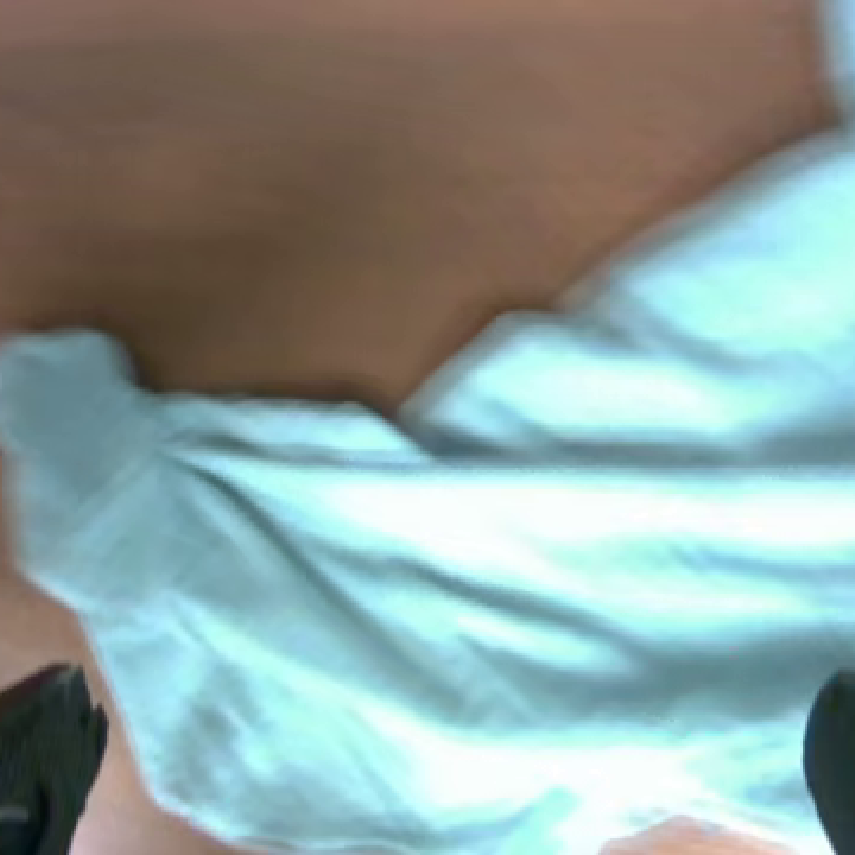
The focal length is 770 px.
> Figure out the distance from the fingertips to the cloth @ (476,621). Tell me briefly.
Something like 8.5 inches.
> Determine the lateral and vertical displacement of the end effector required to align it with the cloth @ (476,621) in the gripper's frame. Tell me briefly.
It's 0.3 inches right and 5.0 inches down.
